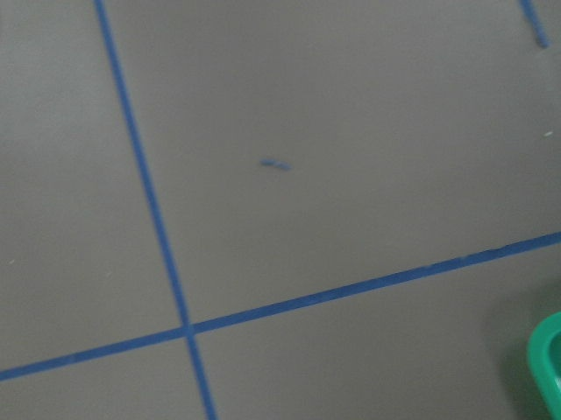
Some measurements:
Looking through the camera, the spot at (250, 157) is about 39.8 cm away.
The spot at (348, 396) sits 37.8 cm from the camera.
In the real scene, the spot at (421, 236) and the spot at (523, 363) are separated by 14.2 cm, point to point.
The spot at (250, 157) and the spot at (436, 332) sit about 23.9 cm from each other.
